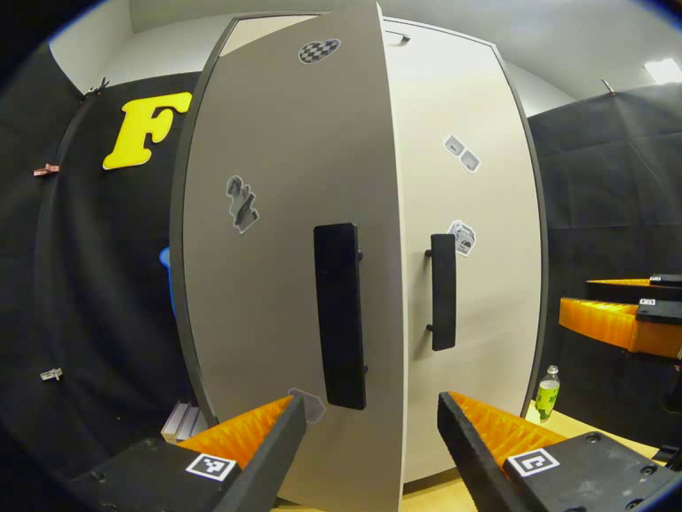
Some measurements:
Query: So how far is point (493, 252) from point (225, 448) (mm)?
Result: 370 millimeters
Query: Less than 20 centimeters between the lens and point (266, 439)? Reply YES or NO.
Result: YES
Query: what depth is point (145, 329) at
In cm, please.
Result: 72.1 centimeters
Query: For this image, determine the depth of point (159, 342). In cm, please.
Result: 73.8 centimeters
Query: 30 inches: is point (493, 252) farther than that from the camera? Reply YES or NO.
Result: NO
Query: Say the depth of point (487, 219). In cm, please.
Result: 33.4 centimeters
